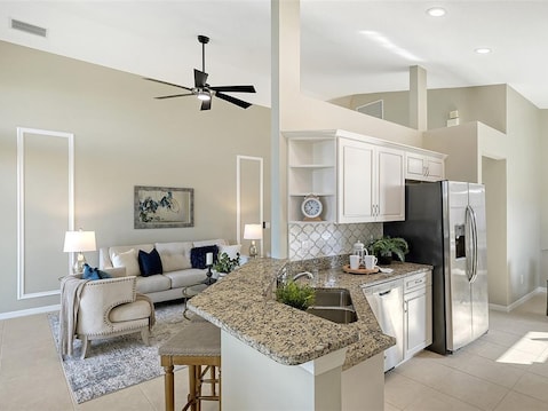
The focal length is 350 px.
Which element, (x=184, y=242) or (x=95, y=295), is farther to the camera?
(x=184, y=242)

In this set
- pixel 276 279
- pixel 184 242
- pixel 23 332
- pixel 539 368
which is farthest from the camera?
pixel 184 242

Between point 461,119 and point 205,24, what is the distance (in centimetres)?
392

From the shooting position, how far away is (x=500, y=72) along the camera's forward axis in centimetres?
432

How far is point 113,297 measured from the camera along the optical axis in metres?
3.74

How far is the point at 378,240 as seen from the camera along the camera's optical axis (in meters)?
3.56

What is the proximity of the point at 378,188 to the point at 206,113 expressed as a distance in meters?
4.21

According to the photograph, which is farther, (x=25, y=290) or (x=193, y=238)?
(x=193, y=238)

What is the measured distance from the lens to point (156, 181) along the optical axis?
6091 mm

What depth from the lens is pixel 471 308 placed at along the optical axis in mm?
3579

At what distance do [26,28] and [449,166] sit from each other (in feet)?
19.0

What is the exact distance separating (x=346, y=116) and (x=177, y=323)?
10.8 ft

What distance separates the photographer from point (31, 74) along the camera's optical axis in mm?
5130

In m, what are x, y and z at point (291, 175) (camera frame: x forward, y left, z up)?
(3.13, -0.16, 0.27)

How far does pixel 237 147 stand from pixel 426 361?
16.5ft

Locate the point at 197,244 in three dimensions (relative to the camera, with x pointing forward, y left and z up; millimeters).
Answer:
(6121, 1295, -669)

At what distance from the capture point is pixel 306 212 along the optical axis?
3.12 metres

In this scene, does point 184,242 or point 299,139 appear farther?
point 184,242

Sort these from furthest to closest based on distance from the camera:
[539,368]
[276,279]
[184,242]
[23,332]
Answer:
[184,242], [23,332], [539,368], [276,279]

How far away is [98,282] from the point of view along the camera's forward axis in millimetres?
3664

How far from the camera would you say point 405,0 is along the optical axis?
2.92 metres

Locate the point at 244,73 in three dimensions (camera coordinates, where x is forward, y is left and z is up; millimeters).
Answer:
(6326, 515, 2361)

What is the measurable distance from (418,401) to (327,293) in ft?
3.63
